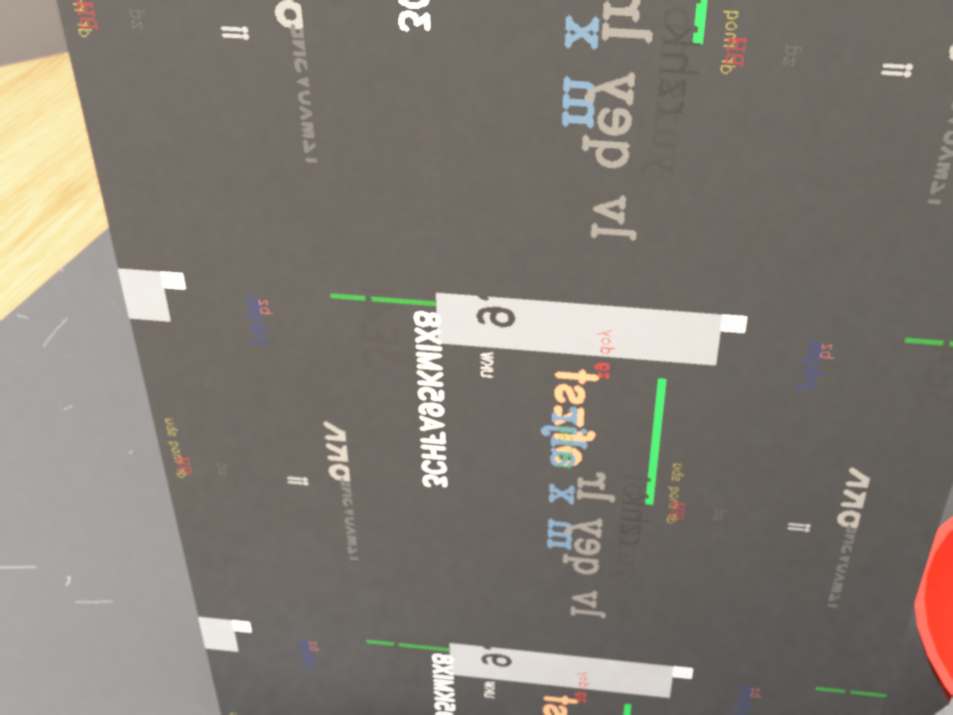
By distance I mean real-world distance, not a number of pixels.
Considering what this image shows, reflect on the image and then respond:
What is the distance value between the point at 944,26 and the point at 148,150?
6.37 inches

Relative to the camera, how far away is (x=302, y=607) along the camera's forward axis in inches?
15.33

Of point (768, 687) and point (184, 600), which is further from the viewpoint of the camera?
point (184, 600)

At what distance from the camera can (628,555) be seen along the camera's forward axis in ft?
1.17

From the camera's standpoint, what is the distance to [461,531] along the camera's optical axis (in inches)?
14.13

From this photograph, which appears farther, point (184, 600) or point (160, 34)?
point (184, 600)

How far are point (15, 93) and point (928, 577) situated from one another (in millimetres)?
2462

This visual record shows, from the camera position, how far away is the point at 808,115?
0.871 feet

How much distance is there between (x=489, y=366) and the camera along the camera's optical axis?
320 millimetres

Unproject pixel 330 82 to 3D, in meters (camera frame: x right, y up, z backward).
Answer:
(-0.029, 0.055, -0.275)

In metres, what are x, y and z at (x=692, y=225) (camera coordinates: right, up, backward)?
(0.045, 0.027, -0.286)

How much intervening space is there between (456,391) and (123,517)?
0.23 m

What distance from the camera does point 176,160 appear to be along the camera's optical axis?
0.961 ft

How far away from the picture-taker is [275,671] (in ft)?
1.35

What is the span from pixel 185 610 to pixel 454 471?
0.17 metres

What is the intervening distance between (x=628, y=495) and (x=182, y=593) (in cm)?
20.4

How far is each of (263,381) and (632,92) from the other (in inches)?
4.72

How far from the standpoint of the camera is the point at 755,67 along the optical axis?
0.854ft

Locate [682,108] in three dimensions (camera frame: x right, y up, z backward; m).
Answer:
(0.040, 0.049, -0.268)

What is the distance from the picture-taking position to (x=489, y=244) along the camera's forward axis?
0.972 feet

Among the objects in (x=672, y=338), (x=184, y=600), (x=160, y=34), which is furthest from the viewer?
(x=184, y=600)

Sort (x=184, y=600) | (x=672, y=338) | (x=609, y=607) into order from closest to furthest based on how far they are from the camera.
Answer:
(x=672, y=338) → (x=609, y=607) → (x=184, y=600)
